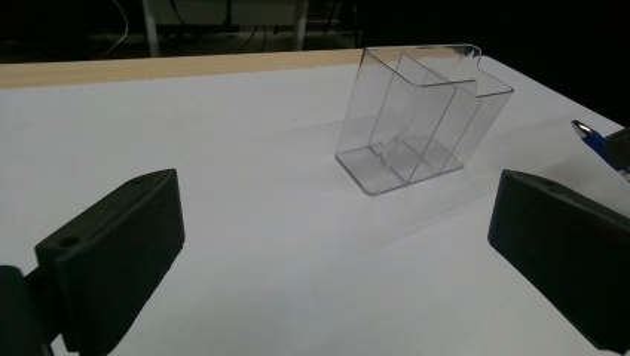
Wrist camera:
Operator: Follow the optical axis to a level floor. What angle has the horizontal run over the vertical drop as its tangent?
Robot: approx. 49°
